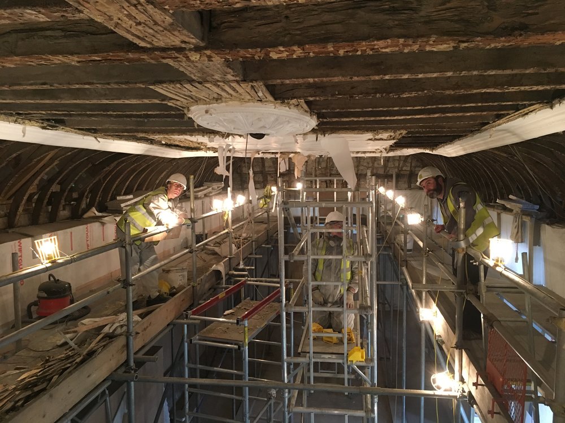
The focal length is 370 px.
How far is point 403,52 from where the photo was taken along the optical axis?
1753mm

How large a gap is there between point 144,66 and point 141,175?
250 inches

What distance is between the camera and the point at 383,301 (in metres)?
9.16

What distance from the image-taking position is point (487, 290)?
3.04 meters

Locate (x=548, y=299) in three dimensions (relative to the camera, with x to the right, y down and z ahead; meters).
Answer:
(1.14, 0.38, 1.59)

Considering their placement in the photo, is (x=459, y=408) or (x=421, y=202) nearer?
(x=459, y=408)

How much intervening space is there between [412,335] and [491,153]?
18.5 ft

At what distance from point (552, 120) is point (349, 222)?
2.66 metres

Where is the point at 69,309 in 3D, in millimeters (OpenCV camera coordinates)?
(-1420, 658, 2480)

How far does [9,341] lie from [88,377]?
35.5 inches

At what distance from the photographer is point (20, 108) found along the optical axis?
3.01m

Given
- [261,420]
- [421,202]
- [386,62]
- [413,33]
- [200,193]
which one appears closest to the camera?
[413,33]

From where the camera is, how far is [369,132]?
14.1ft

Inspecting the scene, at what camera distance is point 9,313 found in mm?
4594

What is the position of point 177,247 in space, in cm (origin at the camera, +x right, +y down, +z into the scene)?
(-267, 91, 945)

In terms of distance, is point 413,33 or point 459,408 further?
point 459,408

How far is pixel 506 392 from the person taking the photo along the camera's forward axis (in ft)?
7.27

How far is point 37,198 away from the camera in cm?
558

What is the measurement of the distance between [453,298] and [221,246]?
15.6 ft

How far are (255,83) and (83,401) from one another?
255cm

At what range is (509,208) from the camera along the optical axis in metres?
7.03

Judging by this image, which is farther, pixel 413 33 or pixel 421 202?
pixel 421 202

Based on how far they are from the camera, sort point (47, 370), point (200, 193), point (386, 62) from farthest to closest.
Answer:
point (200, 193)
point (47, 370)
point (386, 62)
